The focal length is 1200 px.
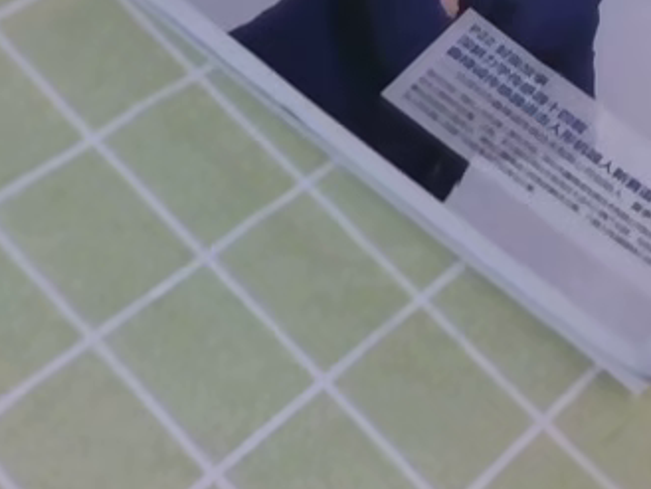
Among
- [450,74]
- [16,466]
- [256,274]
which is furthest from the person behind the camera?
[450,74]

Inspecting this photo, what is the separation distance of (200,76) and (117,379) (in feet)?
0.319

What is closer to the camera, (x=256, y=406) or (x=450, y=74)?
(x=256, y=406)

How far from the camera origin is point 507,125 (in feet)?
1.218

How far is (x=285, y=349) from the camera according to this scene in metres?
0.321

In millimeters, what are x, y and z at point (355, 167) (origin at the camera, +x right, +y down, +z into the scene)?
(9, -23, 352)

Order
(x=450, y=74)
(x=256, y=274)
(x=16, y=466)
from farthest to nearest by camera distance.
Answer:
(x=450, y=74), (x=256, y=274), (x=16, y=466)

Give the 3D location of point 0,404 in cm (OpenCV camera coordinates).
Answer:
(-8.0, 4.0, 29.7)

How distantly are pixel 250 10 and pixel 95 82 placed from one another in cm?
5.5

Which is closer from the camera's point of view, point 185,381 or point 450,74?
point 185,381

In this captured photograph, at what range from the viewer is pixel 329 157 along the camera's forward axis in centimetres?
35.1

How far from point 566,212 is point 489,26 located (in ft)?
0.224

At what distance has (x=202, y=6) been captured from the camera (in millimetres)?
364

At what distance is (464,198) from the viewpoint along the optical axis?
35.6 centimetres

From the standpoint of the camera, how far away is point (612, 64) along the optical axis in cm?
39.2

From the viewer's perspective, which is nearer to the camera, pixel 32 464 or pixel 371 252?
pixel 32 464

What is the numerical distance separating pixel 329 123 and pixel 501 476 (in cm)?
11.4

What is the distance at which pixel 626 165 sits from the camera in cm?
37.5

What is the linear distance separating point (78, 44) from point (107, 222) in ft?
0.190

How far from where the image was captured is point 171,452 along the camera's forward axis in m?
0.301

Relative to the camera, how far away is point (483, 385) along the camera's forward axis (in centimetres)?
33.0

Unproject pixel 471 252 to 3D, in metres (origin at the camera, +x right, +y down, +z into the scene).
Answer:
(0.042, 0.002, 0.348)

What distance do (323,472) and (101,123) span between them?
116 mm
